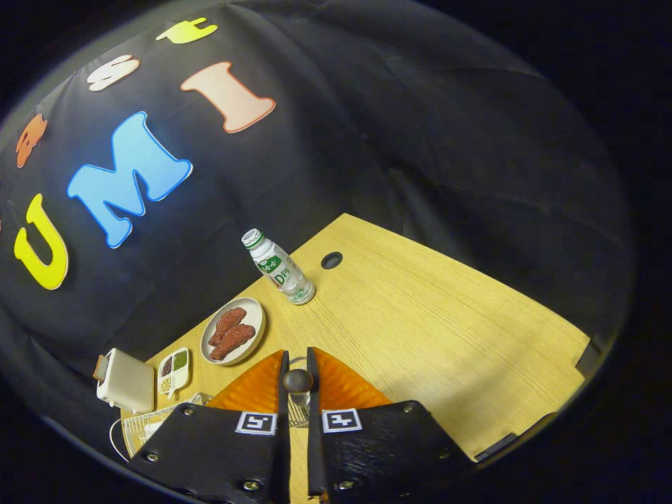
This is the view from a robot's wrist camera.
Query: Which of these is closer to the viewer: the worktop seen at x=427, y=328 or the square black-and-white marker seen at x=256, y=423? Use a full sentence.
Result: Weighing the worktop seen at x=427, y=328 against the square black-and-white marker seen at x=256, y=423 for camera distance, the nearer is the square black-and-white marker.
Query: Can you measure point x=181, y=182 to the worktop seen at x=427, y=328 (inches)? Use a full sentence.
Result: The distance from point x=181, y=182 to the worktop seen at x=427, y=328 is 25.6 in.
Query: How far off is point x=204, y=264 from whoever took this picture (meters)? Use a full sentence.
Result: The estimated depth of point x=204, y=264 from the camera is 0.576 m.
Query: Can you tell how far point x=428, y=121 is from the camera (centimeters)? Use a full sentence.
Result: Point x=428, y=121 is at a depth of 43.8 cm.
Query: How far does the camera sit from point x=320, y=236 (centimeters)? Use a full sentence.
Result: Along the camera's viewing axis, point x=320, y=236 is 65.0 cm out.
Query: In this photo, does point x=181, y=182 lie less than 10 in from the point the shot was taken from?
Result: no
